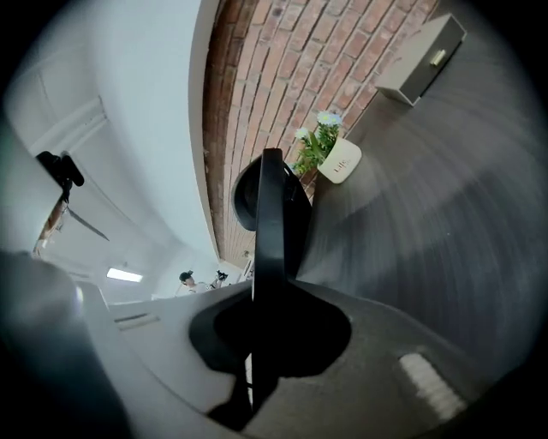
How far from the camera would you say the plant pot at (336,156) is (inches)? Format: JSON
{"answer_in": 11.7}

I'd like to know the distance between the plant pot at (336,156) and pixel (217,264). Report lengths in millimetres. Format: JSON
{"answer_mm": 3933}

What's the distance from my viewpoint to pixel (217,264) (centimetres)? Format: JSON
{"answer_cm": 343.0}

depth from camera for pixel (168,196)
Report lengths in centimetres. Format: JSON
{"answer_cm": 117.1}

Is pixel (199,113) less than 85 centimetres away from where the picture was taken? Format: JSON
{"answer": true}

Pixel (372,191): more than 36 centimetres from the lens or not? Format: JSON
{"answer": false}

